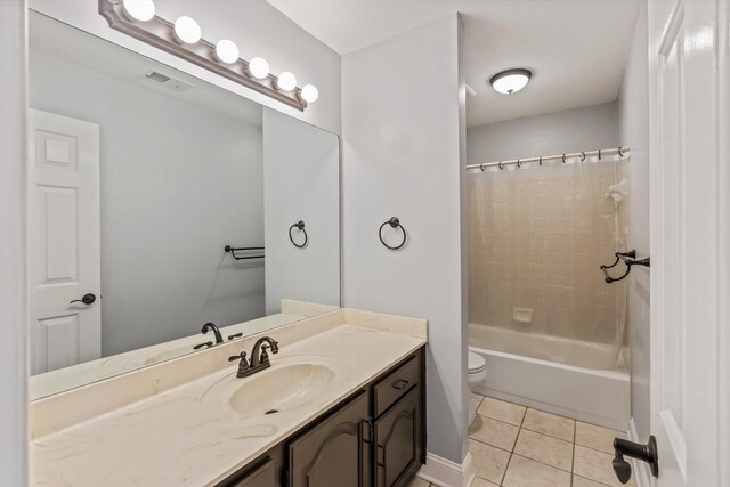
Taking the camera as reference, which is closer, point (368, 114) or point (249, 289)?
point (249, 289)

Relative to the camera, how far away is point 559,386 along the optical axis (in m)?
2.38

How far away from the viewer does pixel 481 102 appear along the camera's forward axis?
9.35ft

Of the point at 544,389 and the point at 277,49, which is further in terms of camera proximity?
the point at 544,389

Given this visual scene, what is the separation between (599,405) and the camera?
225 centimetres

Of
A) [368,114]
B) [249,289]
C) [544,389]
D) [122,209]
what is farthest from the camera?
[544,389]

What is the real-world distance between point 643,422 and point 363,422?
1468mm

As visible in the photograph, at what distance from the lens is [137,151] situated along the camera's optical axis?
1195 millimetres

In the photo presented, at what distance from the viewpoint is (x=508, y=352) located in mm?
2852

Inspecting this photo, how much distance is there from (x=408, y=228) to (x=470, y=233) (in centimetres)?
146

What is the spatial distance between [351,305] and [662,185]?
1.68 m

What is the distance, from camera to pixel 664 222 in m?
0.61

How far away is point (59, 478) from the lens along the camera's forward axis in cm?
77

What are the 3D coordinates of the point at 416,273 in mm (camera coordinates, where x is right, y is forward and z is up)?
(291, 1849, -166)

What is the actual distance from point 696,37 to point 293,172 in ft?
5.42

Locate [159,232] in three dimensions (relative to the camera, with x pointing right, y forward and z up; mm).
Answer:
(-788, 1263, 44)

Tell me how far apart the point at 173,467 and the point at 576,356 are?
291 centimetres

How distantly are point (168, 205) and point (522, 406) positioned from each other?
2707 millimetres

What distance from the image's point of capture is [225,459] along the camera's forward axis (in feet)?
2.71

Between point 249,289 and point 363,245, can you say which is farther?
point 363,245

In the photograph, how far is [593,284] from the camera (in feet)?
8.68

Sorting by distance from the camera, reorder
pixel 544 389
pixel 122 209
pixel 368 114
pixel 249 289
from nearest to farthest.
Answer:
pixel 122 209 → pixel 249 289 → pixel 368 114 → pixel 544 389

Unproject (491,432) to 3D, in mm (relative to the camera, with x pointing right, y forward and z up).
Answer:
(838, 2195, -1259)
